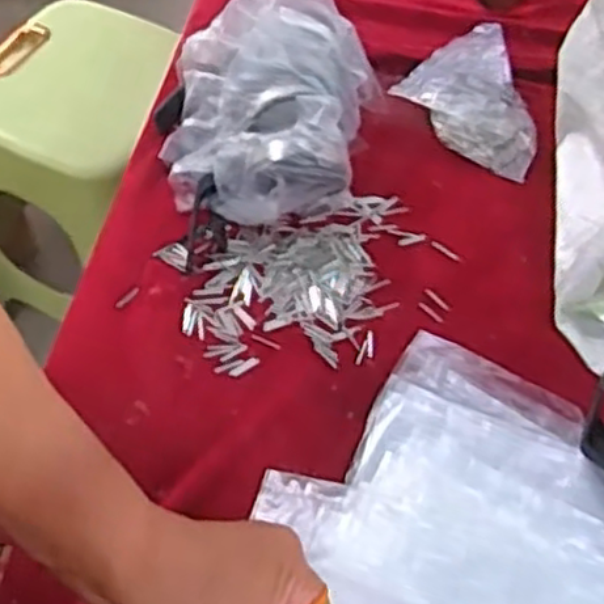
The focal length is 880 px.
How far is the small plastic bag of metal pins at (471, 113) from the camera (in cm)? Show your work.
Endpoints: (413, 69), (525, 179)
Physical size ≈ 12.4 cm
Apparent size = √((525 − 413)² + (179 − 69)²) = 157 px
Depth = focal length × physical size ÷ apparent size = 880 × 12.4 ÷ 157 = 69.5 cm
